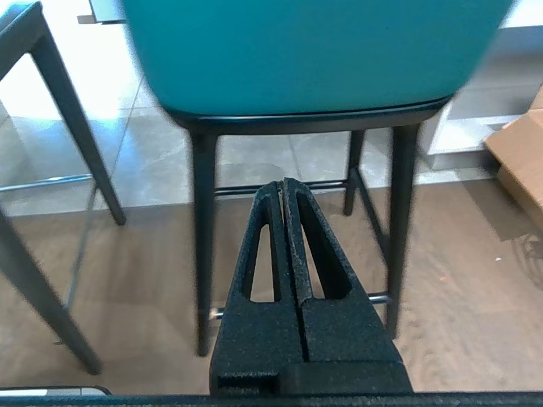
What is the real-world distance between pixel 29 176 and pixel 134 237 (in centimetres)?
49.3

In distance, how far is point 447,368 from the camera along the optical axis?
0.735 meters

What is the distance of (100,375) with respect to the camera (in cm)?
71.6

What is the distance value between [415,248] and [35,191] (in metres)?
1.124

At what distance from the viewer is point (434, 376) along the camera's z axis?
724mm

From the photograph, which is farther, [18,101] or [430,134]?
[18,101]

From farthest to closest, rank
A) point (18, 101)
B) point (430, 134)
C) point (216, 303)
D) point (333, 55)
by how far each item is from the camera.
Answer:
point (18, 101), point (430, 134), point (216, 303), point (333, 55)

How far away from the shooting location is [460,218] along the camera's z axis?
1030 millimetres

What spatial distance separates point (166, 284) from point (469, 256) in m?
0.756

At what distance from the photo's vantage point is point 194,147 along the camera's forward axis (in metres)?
0.455

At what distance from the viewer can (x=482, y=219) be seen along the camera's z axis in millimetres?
1030

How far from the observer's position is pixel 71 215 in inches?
40.34

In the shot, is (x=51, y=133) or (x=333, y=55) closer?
(x=333, y=55)

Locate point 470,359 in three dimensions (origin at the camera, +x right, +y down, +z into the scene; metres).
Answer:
(0.402, 0.316, 0.749)

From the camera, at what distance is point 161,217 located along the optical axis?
102.9 cm

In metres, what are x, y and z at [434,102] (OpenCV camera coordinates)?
(0.176, -0.110, 0.403)

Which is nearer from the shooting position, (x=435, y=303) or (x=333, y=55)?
(x=333, y=55)

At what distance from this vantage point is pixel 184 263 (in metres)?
0.915

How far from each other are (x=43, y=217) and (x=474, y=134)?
1.310 m

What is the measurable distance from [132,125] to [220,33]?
1.195 metres

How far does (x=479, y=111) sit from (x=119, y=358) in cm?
129.7

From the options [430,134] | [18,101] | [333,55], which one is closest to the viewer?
[333,55]

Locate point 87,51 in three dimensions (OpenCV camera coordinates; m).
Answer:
(-0.997, -0.826, 1.919)
